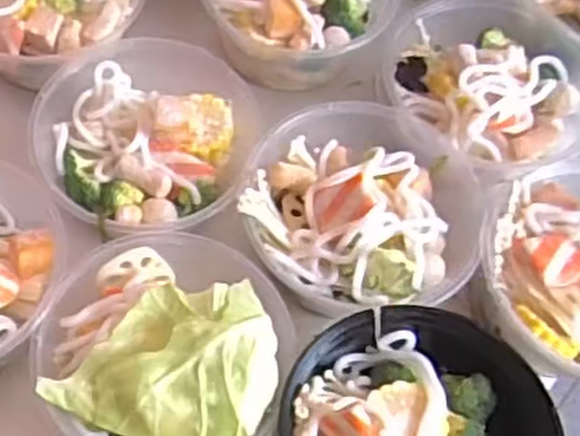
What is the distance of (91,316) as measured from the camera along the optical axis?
0.504m

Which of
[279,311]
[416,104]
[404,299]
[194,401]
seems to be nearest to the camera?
[194,401]

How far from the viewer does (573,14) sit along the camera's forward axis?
715 millimetres

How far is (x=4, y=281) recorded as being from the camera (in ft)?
1.653

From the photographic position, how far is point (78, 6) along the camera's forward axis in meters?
0.653

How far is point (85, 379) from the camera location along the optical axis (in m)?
0.476

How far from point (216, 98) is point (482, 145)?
20.6 cm

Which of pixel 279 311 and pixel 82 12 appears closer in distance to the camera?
pixel 279 311

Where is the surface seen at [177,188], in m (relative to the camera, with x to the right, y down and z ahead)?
(-0.083, -0.021, 0.579)

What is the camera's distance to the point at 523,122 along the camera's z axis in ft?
2.130

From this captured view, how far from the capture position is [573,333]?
22.64 inches

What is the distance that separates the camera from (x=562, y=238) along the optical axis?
58.3 cm

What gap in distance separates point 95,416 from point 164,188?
0.177m

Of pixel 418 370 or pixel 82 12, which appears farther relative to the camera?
pixel 82 12

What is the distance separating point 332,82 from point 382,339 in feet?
0.868

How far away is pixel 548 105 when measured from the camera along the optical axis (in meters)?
0.662

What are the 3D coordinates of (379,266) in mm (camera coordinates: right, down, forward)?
(59, 34, 559)

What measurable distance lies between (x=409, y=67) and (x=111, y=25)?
0.241 m

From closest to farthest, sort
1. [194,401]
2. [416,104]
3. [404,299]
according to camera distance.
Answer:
[194,401]
[404,299]
[416,104]

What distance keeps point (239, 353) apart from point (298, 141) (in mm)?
192

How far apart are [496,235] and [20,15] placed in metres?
0.407

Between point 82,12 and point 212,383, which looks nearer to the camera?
point 212,383

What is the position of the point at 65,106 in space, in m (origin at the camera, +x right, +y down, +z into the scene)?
(-0.177, -0.088, 0.609)
